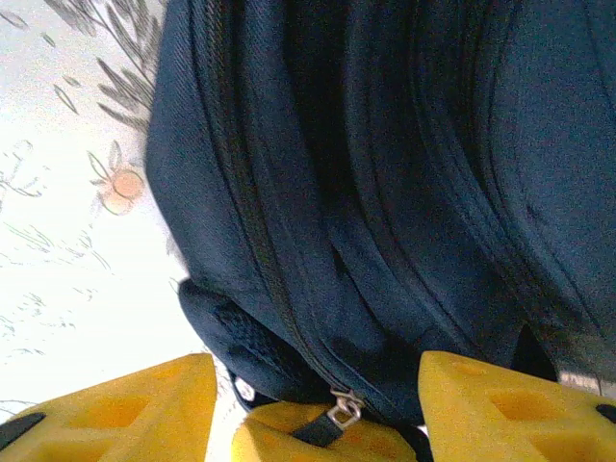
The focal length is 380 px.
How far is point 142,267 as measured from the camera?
152 mm

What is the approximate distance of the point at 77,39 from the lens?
119 millimetres

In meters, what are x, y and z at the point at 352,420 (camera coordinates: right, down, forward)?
(0.015, 0.068, 0.135)

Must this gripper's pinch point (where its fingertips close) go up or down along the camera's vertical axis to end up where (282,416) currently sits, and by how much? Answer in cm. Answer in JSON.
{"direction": "down", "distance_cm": 3.3}

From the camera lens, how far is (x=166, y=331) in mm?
165

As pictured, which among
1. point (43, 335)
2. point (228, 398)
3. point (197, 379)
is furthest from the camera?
point (228, 398)

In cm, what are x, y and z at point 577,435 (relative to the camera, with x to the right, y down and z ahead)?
(4.1, 3.1, 5.7)

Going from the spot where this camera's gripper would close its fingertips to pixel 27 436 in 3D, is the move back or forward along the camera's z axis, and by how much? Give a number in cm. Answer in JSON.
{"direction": "back", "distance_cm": 3.6}

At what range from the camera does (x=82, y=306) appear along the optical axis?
5.66 inches

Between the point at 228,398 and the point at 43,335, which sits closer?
the point at 43,335

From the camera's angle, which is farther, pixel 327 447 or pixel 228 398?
pixel 228 398

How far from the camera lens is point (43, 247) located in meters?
0.131

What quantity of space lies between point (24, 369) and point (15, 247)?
1.90 inches

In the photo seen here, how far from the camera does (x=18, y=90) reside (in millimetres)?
116

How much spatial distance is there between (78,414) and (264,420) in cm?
8.1

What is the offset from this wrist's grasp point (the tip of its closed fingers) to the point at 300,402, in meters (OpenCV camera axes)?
(-0.006, 0.031, 0.048)

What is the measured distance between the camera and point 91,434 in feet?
0.192

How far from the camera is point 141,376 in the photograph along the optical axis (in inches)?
3.01

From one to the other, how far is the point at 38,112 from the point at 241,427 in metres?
0.126

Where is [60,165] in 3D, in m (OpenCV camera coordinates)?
(-0.086, -0.023, 0.127)

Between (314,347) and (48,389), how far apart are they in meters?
0.111

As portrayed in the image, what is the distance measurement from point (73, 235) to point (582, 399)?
15.4 centimetres

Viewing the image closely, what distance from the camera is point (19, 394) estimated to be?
141 mm

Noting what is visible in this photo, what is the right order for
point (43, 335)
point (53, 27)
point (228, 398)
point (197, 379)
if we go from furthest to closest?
1. point (228, 398)
2. point (43, 335)
3. point (53, 27)
4. point (197, 379)

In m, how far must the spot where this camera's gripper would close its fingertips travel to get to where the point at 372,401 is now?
0.047

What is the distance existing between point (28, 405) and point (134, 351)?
40mm

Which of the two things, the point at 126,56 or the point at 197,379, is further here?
the point at 126,56
